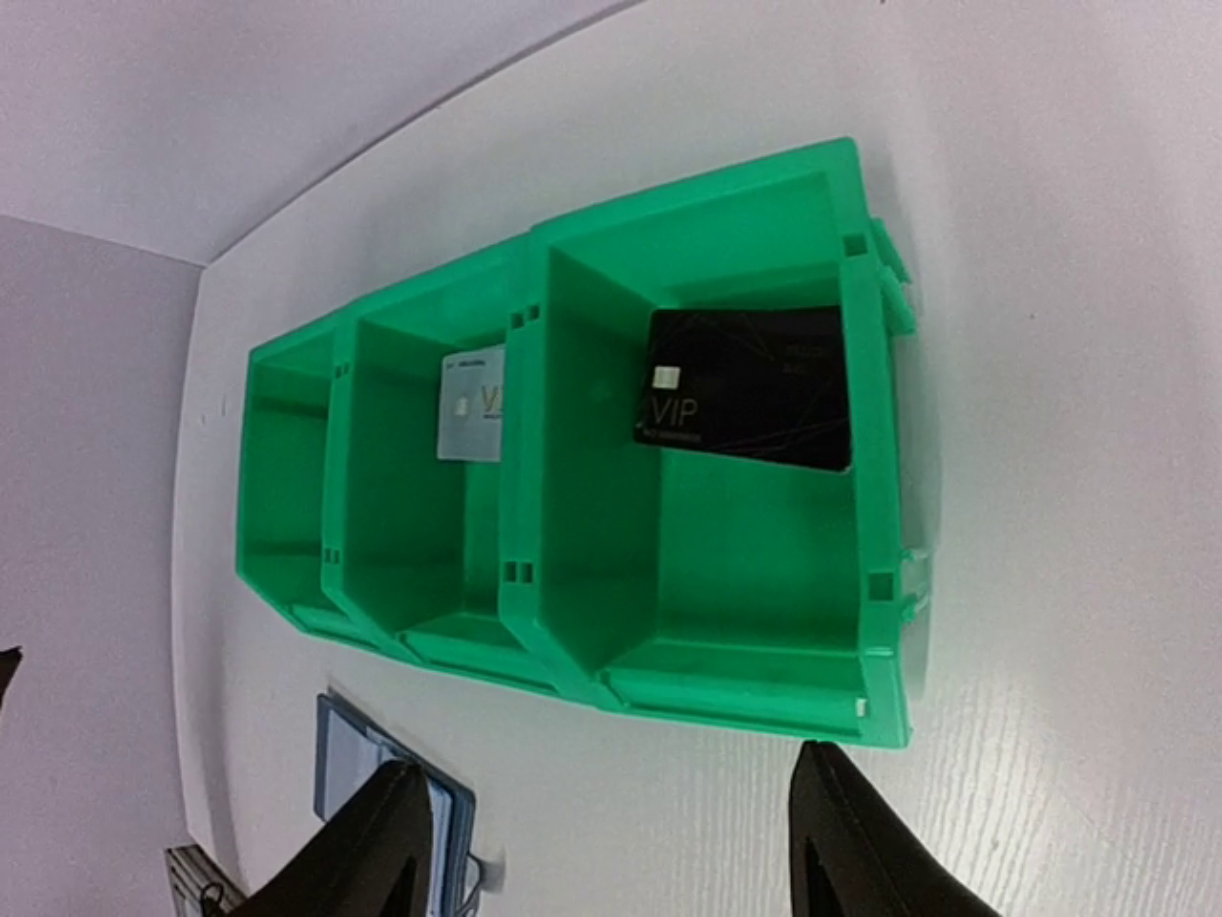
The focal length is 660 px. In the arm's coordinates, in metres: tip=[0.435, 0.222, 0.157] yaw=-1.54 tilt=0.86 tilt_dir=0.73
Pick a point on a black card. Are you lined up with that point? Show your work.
Black card: pixel (747, 388)
Going straight down, the gripper lands at: (832, 668)
Error right in the image ≈ -0.028 m
Error up in the image ≈ 0.097 m
Image right, in the arm's axes = (cos(yaw), sin(yaw)) = (cos(-1.54), sin(-1.54)) = (0.031, -1.000)
Image up, in the arm's axes = (-sin(yaw), cos(yaw)) = (1.000, 0.031)
Move = error right × image right + error up × image up = -0.028 × (0.031, -1.000) + 0.097 × (1.000, 0.031) = (0.096, 0.031) m
Goal = tip + move = (0.435, 0.222) + (0.096, 0.031) = (0.531, 0.253) m
Distance to move = √(0.096² + 0.031²) = 0.101 m
Lined up (within 0.02 m)? 0.101 ≥ 0.02, so no
